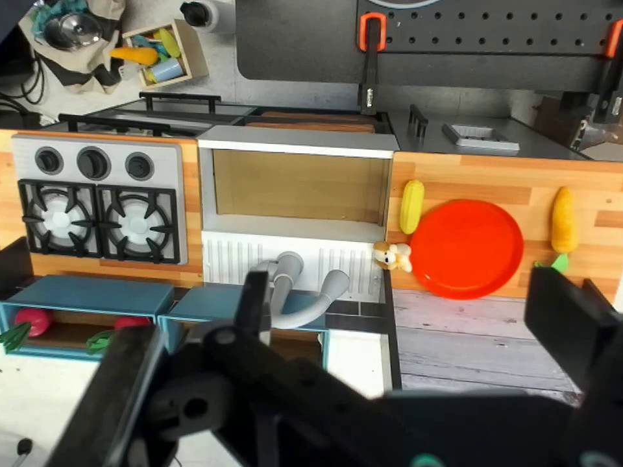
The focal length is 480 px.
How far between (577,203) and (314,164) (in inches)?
17.43

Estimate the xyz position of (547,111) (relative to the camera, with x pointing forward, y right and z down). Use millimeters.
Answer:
(1132, 565, -292)

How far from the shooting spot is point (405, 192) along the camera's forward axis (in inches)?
30.52

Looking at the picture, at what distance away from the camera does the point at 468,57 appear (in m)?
0.685

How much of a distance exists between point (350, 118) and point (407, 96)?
222 millimetres

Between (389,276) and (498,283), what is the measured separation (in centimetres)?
17.8

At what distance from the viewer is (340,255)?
84.0 centimetres

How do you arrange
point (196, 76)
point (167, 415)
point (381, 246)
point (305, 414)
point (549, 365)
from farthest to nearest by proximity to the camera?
point (196, 76) > point (381, 246) > point (549, 365) > point (167, 415) > point (305, 414)

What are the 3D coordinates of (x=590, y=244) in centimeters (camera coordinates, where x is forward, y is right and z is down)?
(75.9, 44.9, 1.8)

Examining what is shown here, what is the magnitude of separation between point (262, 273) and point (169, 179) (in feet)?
2.453

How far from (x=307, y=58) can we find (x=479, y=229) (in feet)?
1.260

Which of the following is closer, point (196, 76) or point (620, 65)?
point (620, 65)

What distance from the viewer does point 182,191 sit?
86.9 cm

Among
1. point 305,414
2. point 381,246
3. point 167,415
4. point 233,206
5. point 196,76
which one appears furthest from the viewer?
point 196,76

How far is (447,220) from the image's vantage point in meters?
0.779

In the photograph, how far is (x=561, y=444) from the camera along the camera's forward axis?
0.073m

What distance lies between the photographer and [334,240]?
0.841 meters

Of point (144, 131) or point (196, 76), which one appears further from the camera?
point (196, 76)

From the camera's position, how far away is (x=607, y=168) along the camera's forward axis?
2.361ft

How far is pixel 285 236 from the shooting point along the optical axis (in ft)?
2.799

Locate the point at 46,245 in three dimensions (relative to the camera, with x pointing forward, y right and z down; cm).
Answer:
(90.9, -50.0, 2.3)

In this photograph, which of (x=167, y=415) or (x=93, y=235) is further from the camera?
(x=93, y=235)

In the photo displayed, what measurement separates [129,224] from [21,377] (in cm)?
133.9
